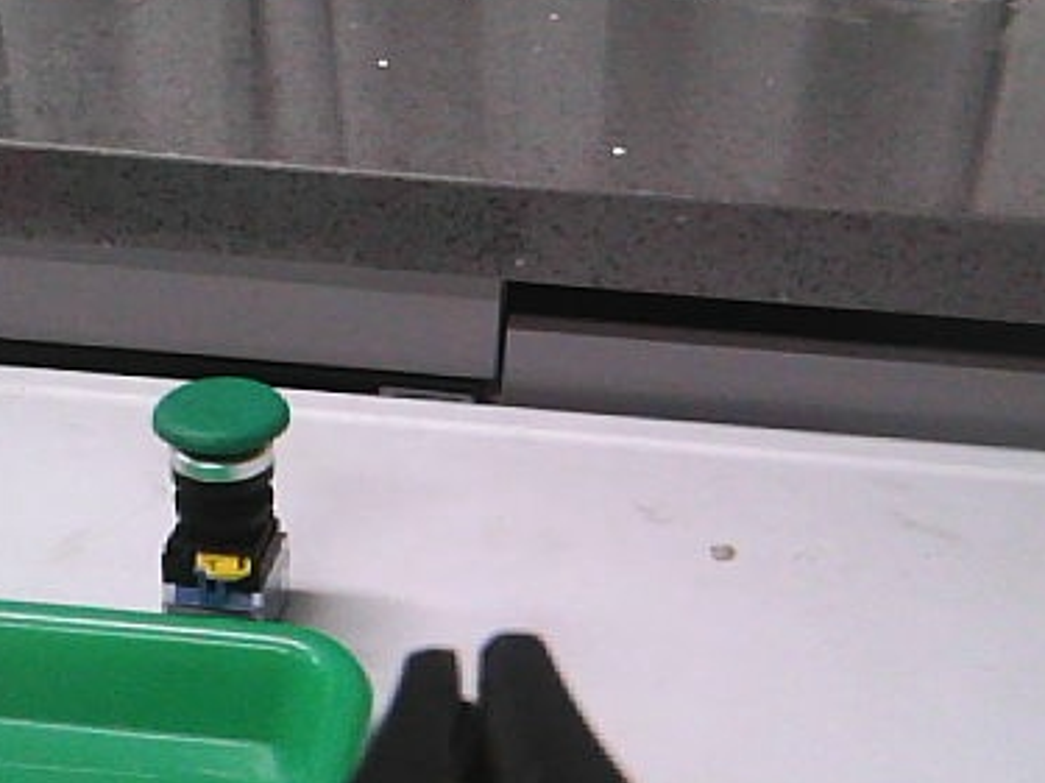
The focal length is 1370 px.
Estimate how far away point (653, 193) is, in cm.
50.7
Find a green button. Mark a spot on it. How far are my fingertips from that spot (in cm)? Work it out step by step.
Where the fingertips would meet: pixel (497, 748), depth: about 11.7 cm
Green button: pixel (221, 416), depth: about 38.1 cm
Ahead = object depth - fingertip depth = 38.1 - 11.7 = 26.4 cm
Right of the fingertips: about -7.0 cm
Down from the fingertips: about -1.9 cm
Total distance = sqrt(ahead^2 + right^2 + down^2) = sqrt(26.4^2 + (-7.0)^2 + (-1.9)^2) = 27.4 cm
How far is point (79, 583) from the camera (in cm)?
43.7
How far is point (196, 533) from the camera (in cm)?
38.7
